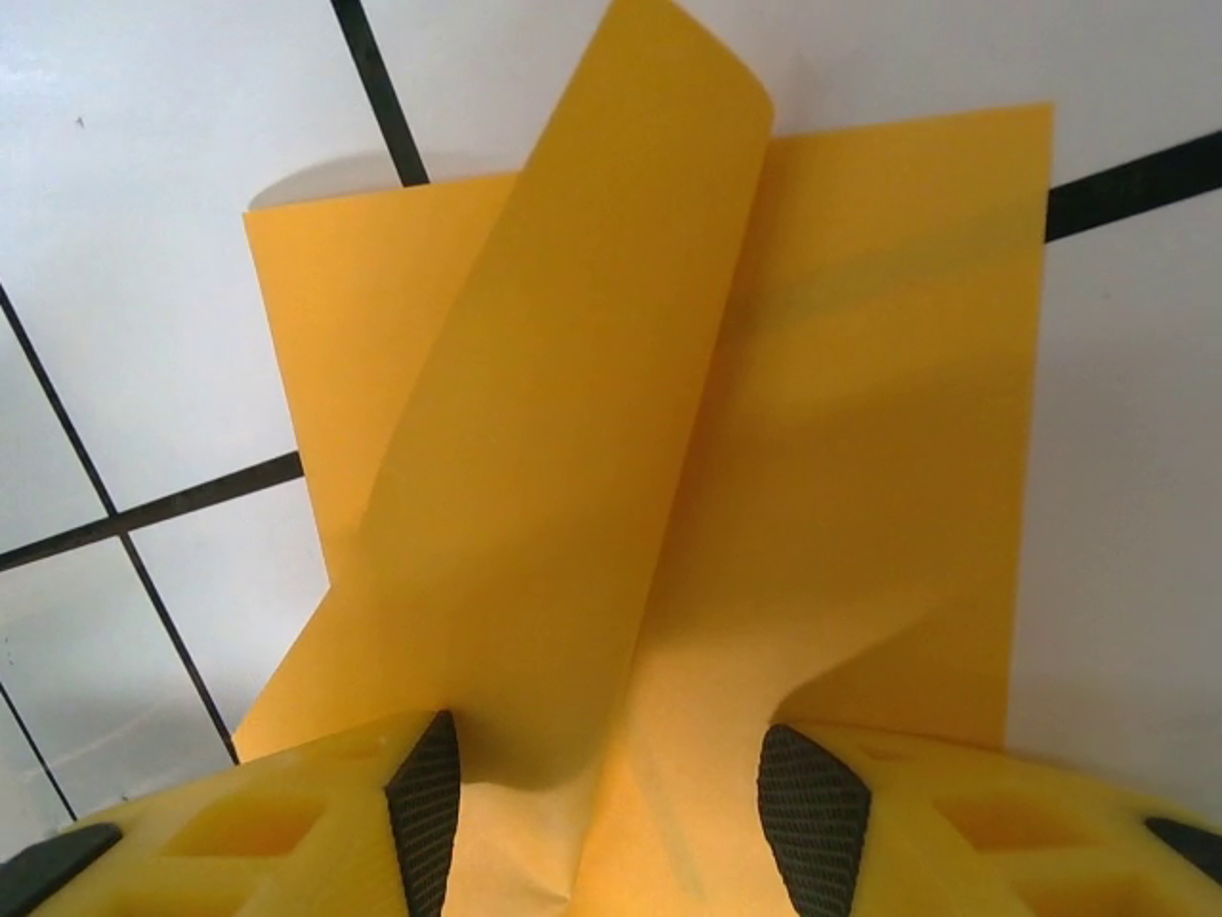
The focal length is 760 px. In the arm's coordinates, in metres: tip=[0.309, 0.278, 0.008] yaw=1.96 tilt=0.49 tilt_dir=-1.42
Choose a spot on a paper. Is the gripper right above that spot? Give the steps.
Paper: at (617, 587)
Where the gripper would land: (642, 724)
Offset right in the image ~ -0.001 m
Offset up in the image ~ 0.021 m
Image right, in the arm's axes = (cos(yaw), sin(yaw)) = (cos(1.96), sin(1.96)) = (-0.379, 0.925)
Image up, in the arm's axes = (-sin(yaw), cos(yaw)) = (-0.925, -0.379)
Move = offset right * image right + offset up * image up = -0.001 * (-0.379, 0.925) + 0.021 * (-0.925, -0.379) = (-0.019, -0.009) m
Target = tip + move = (0.309, 0.278) + (-0.019, -0.009) = (0.290, 0.269) m
Length of the move = sqrt((-0.019)**2 + (-0.009)**2) = 0.021 m
Lined up (within 0.02 m)? 0.021 >= 0.02, so no
